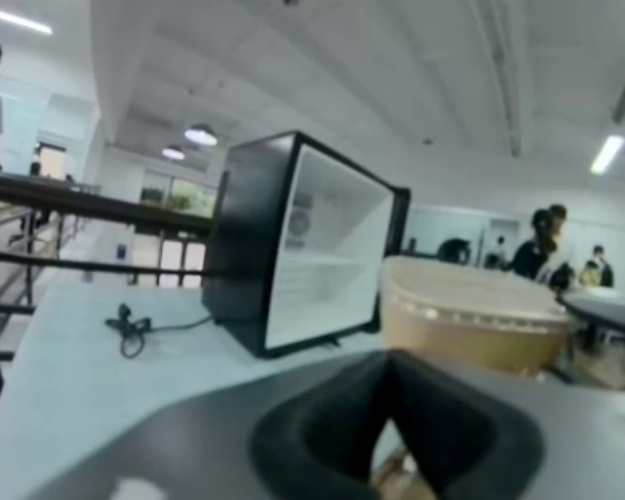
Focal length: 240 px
* **nearest pick (the point at (466, 159), the container at (474, 317)):** The container at (474, 317).
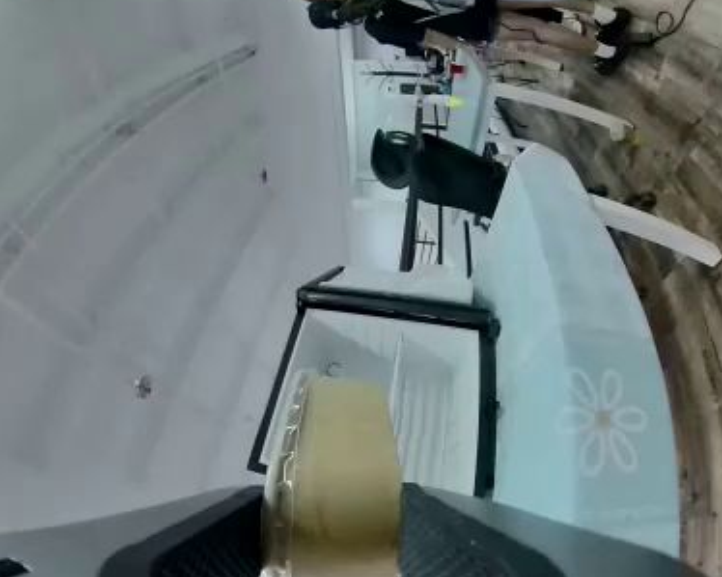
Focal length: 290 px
* **nearest pick (the point at (91, 425), the container at (334, 462)):** The container at (334, 462).
